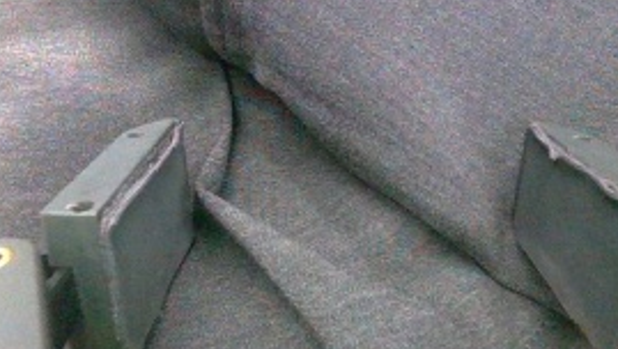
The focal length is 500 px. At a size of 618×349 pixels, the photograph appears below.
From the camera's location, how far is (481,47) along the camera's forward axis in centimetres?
11.9

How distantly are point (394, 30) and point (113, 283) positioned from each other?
0.272ft

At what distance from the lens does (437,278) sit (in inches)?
4.38

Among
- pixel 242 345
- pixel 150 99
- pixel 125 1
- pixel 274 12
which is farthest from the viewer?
pixel 125 1

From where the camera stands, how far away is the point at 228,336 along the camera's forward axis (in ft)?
0.331

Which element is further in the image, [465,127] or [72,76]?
[72,76]

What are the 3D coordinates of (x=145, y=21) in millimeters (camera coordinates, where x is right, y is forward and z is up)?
(-53, 162, 50)

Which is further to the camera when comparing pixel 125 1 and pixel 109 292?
pixel 125 1

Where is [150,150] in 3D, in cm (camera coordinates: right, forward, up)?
(-2.9, 9.3, 0.5)

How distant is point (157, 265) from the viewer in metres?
0.091

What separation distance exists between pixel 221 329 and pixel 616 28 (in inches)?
4.65

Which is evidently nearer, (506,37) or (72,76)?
(506,37)

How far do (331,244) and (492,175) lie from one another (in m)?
0.041

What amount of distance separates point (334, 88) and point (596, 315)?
72 millimetres

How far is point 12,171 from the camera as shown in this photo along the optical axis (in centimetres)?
12.1

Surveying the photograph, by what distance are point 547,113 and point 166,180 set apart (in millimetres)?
88

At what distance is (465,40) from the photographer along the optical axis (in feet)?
0.389

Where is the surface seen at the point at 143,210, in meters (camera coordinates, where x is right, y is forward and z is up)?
(-0.028, 0.085, -0.006)

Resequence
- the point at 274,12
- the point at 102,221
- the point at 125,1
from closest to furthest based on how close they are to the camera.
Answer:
the point at 102,221, the point at 274,12, the point at 125,1

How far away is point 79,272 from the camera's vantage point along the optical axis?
7.4cm

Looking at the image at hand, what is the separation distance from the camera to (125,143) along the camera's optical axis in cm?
9.5

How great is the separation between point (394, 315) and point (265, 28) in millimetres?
74

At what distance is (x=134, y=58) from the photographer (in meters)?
0.151
